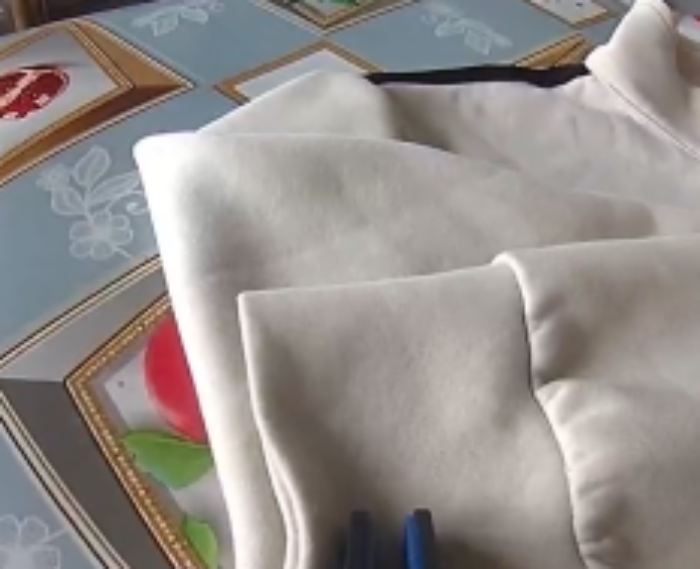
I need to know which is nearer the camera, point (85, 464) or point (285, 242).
Point (85, 464).
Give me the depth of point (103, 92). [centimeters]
24.5 cm.
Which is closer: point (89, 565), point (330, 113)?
Point (89, 565).
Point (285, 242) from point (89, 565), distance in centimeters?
9.8 cm.
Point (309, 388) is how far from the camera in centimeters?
13.1 cm.
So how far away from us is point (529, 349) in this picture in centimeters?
14.9 cm.
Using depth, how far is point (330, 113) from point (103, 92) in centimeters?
10.8 cm.
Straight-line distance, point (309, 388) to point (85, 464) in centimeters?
6.1 cm.
